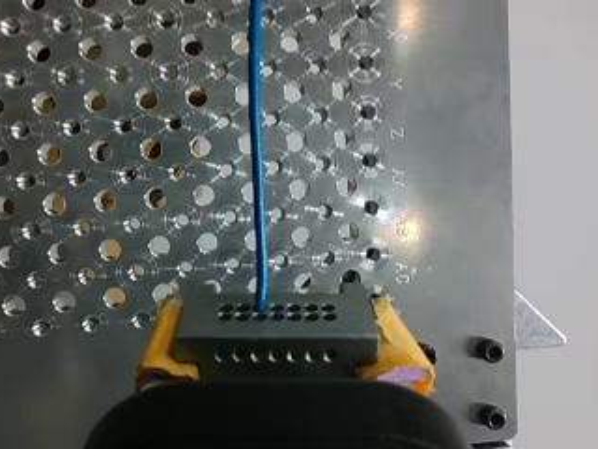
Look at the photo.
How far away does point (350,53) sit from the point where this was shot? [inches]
9.3 inches
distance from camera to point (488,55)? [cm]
24.6 centimetres
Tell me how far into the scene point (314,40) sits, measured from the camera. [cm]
23.5 centimetres
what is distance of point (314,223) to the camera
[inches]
9.4 inches
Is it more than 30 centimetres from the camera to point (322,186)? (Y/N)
N
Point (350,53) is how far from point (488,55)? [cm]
5.9 centimetres
